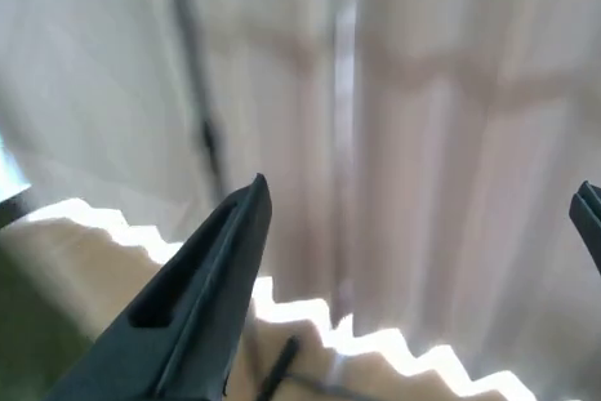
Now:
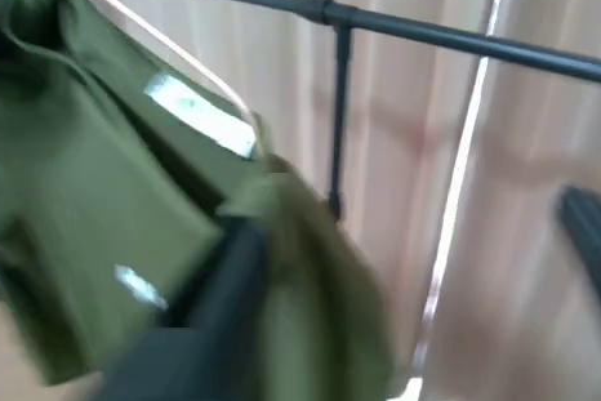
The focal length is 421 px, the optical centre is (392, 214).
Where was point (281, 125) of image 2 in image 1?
[148, 61]
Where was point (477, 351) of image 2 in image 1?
[399, 270]
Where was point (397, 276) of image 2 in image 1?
[308, 209]
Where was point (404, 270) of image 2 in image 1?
[313, 201]
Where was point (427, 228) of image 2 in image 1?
[326, 153]
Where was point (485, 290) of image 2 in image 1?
[394, 208]
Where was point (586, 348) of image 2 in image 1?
[495, 247]
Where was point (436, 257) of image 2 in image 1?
[341, 182]
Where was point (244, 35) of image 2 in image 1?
out of view
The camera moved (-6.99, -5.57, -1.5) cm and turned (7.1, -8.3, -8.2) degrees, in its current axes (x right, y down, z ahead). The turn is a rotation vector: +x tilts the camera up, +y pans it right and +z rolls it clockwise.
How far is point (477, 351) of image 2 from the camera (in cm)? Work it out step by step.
Match in image 1: (399, 270)
Lens distortion: small
Without the rotation = (399, 270) rotated by (-7.1, 8.3, 8.2) degrees = (449, 330)
Parallax in x = 449 - 477 = -28 px
Pixels from centre = 449 - 392 = 57 px
Depth = (focal length * move right - pixels from centre * move ahead) / parallax = (421 * (-6.99) - 57 * (-1.5)) / (-28) = (-2942.79 - (-85.5)) / (-28) = -2857.29 / (-28) = 102.0 cm
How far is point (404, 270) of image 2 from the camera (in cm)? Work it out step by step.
Match in image 1: (313, 201)
Lens distortion: small
Without the rotation = (313, 201) rotated by (-7.1, 8.3, 8.2) degrees = (374, 246)
Parallax in x = 374 - 404 = -30 px
Pixels from centre = 374 - 392 = -18 px
Depth = (focal length * move right - pixels from centre * move ahead) / parallax = (421 * (-6.99) - (-18) * (-1.5)) / (-30) = (-2942.79 - 27) / (-30) = -2969.79 / (-30) = 99.0 cm
